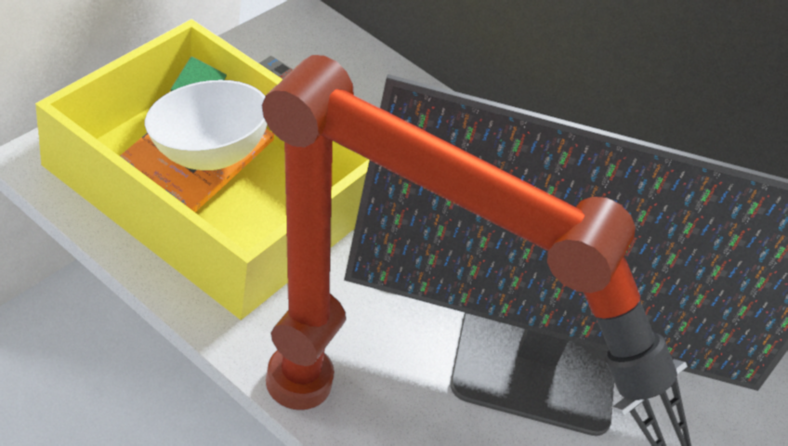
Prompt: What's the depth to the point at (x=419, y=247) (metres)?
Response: It's about 1.37 m away.

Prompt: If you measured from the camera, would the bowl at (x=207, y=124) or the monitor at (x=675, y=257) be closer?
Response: Looks like the monitor.

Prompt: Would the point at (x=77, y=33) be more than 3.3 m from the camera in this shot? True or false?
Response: False.

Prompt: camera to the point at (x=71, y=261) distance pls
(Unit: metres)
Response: 2.24 m.

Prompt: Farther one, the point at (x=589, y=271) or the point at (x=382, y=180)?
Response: Farther: the point at (x=382, y=180)

